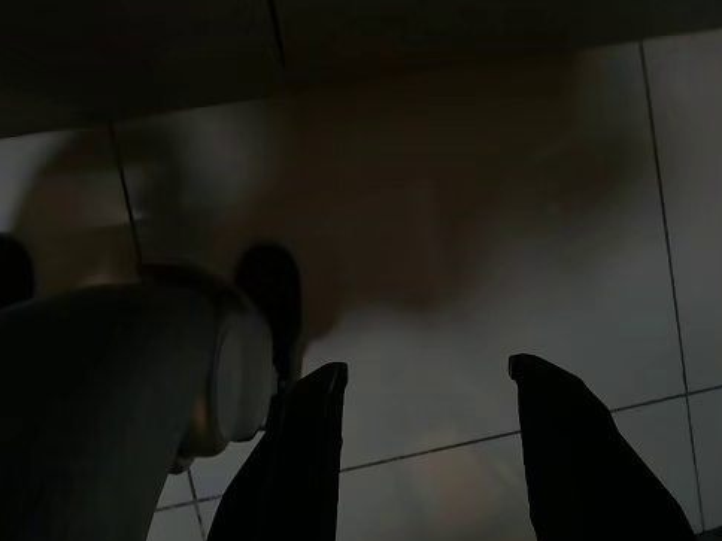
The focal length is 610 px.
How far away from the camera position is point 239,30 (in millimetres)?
365

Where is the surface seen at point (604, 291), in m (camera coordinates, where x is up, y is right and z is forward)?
(-0.021, 0.258, 0.630)

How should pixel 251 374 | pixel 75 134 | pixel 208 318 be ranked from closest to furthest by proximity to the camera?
pixel 208 318 → pixel 251 374 → pixel 75 134

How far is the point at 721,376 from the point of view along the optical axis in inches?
25.43

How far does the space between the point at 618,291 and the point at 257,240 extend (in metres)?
0.380

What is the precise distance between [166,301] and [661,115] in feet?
1.874

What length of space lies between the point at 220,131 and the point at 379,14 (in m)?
0.255

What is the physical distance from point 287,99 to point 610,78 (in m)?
0.329

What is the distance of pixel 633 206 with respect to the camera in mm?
624

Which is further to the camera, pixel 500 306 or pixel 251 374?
pixel 500 306

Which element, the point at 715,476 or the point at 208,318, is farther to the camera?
the point at 715,476

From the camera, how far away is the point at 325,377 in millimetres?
98

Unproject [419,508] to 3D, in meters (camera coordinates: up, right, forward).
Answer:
(-0.253, 0.062, 0.633)

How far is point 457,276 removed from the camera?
0.616m

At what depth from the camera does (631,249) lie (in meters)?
0.628

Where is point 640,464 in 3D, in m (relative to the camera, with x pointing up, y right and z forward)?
(-0.026, 0.037, 0.078)

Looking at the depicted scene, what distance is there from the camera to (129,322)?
19.9 cm

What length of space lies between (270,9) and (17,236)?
383mm

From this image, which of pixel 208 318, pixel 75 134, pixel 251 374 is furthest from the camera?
pixel 75 134

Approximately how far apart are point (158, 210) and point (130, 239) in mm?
39

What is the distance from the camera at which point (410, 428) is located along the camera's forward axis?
0.628m

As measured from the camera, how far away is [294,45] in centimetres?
41.0
